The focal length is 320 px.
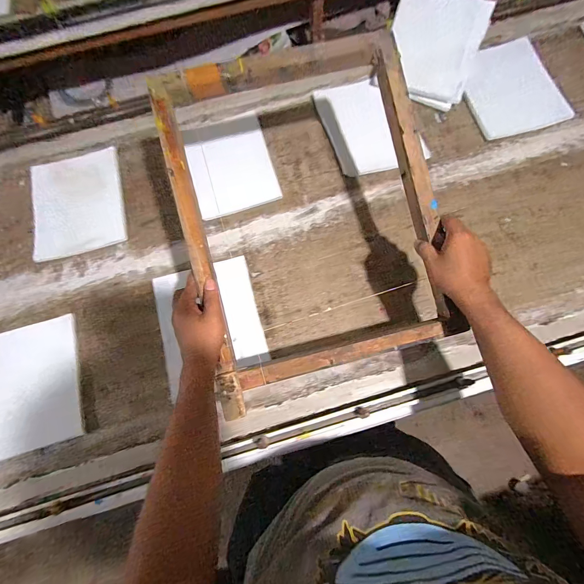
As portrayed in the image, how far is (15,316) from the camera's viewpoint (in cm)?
71.1

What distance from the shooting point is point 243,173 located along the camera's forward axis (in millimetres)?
792

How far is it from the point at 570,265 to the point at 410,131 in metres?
0.48

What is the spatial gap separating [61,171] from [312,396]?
0.78 meters

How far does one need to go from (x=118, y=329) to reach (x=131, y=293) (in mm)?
80

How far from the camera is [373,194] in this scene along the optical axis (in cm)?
76.4

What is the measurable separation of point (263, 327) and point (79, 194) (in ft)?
1.79

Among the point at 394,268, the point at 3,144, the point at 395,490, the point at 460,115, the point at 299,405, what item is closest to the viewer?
the point at 395,490

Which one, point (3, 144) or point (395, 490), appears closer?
point (395, 490)

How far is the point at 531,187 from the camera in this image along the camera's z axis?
74.2cm

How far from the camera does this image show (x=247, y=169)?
0.80 m

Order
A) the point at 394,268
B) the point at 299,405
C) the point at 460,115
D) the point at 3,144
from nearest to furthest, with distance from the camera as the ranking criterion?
the point at 299,405 < the point at 394,268 < the point at 460,115 < the point at 3,144

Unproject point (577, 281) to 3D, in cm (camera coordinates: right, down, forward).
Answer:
(58.9, -2.1, 67.0)

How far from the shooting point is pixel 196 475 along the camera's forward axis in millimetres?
380

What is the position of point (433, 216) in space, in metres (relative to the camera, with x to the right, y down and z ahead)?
(0.225, -0.119, 0.514)

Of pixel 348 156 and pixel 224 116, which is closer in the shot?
pixel 348 156

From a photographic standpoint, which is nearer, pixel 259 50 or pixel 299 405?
pixel 299 405

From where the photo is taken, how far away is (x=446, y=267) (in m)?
0.47

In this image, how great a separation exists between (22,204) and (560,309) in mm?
1212

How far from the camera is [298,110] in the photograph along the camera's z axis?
842mm

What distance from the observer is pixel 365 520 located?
0.34 meters

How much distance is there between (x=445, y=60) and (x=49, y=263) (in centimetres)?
104.7

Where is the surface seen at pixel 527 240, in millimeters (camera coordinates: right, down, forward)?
(509, -112, 701)
